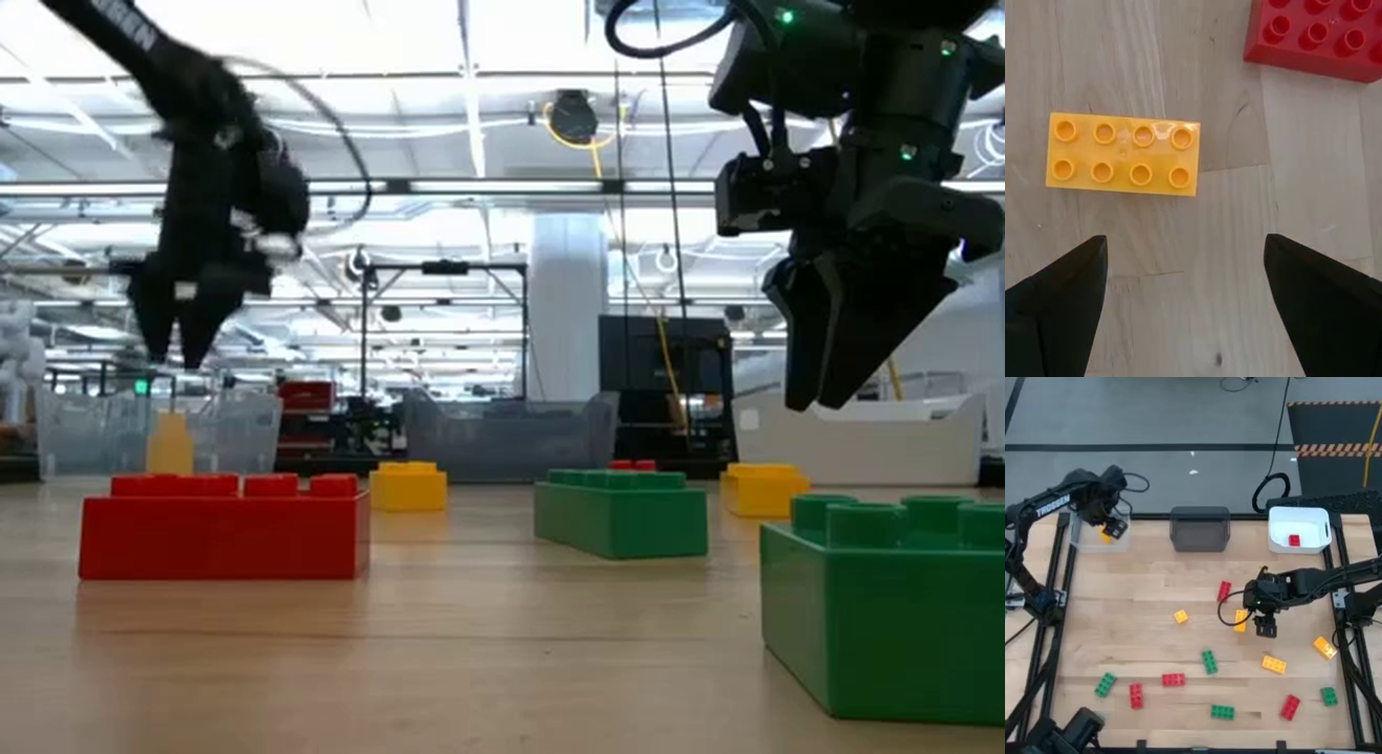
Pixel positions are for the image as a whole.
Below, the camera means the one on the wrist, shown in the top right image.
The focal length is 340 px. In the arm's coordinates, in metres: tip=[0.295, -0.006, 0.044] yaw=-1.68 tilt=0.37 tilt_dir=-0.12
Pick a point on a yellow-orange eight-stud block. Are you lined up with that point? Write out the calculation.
Yellow-orange eight-stud block: at (1122, 155)
Where the gripper would land: (1172, 231)
Error right in the picture ≈ -0.022 m
Error up in the picture ≈ 0.033 m
Picture right, in the arm's axes = (cos(yaw), sin(yaw)) = (cos(-1.68), sin(-1.68)) = (-0.109, -0.994)
Picture up, in the arm's axes = (-sin(yaw), cos(yaw)) = (0.994, -0.109)
Move = error right × picture right + error up × picture up = -0.022 × (-0.109, -0.994) + 0.033 × (0.994, -0.109) = (0.035, 0.018) m
New position = tip + move = (0.295, -0.006) + (0.035, 0.018) = (0.330, 0.012) m
Distance to move = √(0.035² + 0.018²) = 0.039 m
Lined up (within 0.02 m)? 0.039 ≥ 0.02, so no
